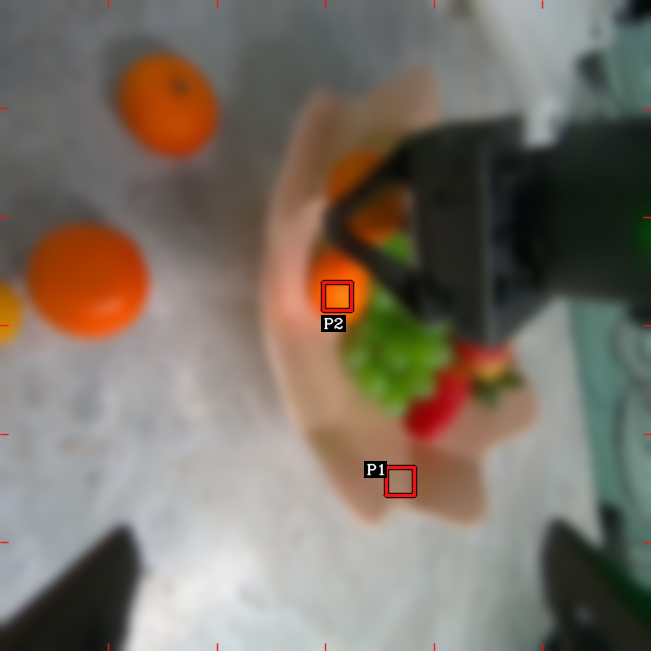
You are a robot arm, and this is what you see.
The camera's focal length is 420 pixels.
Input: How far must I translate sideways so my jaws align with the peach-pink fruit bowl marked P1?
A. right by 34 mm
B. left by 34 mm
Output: A. right by 34 mm
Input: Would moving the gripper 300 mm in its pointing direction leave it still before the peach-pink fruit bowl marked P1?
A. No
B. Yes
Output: A. No
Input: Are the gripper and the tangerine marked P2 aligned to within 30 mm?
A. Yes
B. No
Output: A. Yes
